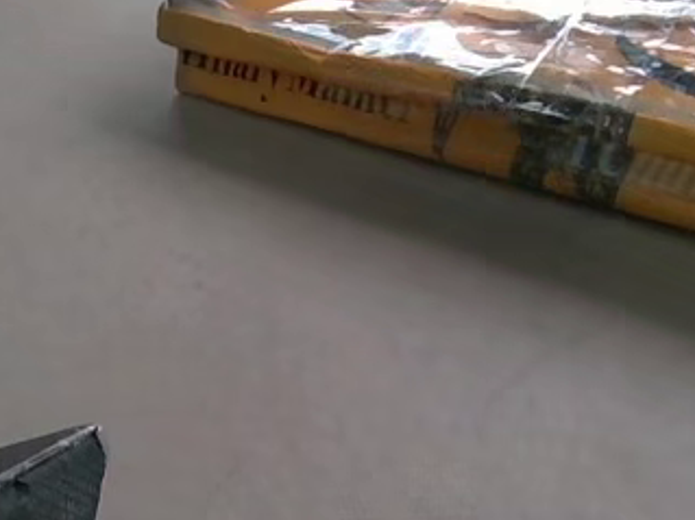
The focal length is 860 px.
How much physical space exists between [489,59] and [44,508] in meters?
0.136

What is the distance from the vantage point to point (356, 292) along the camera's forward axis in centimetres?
17.1

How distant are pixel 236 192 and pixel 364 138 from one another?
31 millimetres

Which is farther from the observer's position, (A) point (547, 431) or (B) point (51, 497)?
(A) point (547, 431)

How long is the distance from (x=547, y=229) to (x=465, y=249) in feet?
0.062

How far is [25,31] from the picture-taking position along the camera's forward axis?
256 millimetres

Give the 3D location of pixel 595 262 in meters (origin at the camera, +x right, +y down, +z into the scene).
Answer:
(0.050, 0.001, 0.176)

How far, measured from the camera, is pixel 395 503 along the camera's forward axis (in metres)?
0.132

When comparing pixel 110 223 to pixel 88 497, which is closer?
pixel 88 497

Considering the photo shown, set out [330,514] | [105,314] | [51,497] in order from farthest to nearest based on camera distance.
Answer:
1. [105,314]
2. [330,514]
3. [51,497]

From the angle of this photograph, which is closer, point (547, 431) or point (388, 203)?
point (547, 431)

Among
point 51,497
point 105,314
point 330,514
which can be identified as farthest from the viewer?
point 105,314

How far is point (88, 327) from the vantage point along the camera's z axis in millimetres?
163

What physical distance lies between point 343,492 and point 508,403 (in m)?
0.034

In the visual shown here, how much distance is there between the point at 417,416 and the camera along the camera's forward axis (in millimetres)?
145

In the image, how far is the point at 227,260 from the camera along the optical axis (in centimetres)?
17.8

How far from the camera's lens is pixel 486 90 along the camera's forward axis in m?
0.177

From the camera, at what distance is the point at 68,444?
0.290 feet

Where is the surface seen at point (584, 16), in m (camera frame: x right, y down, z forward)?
(0.053, -0.054, 0.199)

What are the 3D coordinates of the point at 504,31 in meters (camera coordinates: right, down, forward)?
(0.034, -0.049, 0.194)

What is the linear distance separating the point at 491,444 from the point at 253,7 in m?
0.119

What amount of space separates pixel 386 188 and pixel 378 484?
0.264 ft

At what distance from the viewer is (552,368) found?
0.504 ft
